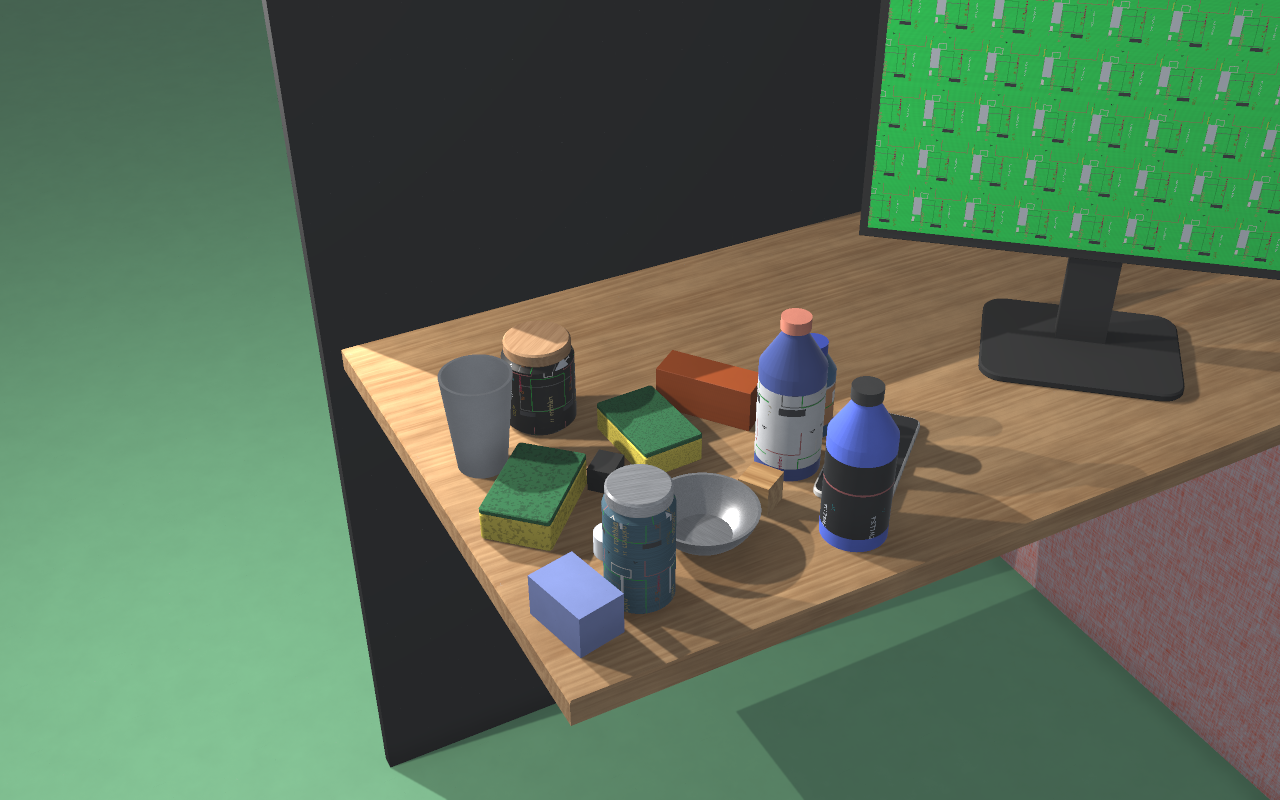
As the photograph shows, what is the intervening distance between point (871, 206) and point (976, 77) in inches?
7.26

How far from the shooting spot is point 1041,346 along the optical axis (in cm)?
158.8

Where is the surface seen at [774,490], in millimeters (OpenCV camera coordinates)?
(130, 88, 1358)

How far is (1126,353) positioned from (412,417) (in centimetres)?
79.8

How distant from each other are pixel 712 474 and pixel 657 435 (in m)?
0.08

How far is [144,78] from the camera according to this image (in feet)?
14.05

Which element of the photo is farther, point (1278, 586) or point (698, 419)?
point (1278, 586)

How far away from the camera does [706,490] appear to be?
1.36 m

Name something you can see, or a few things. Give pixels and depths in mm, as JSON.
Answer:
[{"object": "jar", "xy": [640, 536], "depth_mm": 1191}, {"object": "bottle", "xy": [791, 399], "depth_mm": 1348}]

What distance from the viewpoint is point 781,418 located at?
136.4cm

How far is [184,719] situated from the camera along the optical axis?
2165 millimetres

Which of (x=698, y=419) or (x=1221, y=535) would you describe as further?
(x=1221, y=535)

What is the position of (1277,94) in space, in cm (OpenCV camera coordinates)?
(62.9, -30.2, 138.2)

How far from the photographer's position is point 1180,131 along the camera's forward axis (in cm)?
142.5

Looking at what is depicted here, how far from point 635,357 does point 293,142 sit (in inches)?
17.40

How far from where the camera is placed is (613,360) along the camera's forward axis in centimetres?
158.8

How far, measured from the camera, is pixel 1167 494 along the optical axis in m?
2.04
